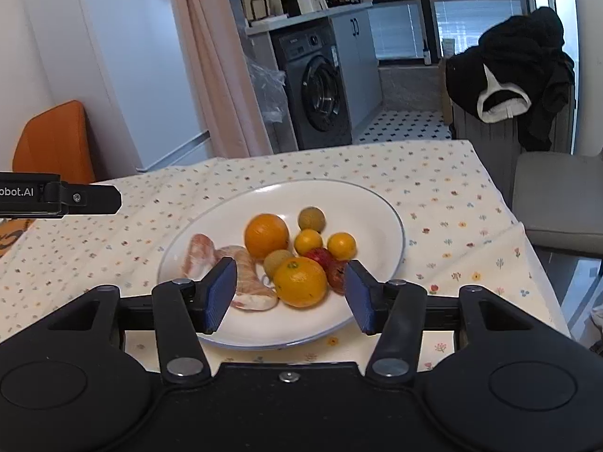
Teleop here, how wide is the orange @ [267, 233] so I can set the jaws? (Unit: inches) Format: JSON
=> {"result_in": 1.5}
what is distance between the orange @ [267, 233] and the white plate @ [355, 210]
(Unit: inches) Format: JSON
=> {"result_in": 3.3}
What's the depth to the white plate? (Unit: inches) Format: JSON
=> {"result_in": 12.5}
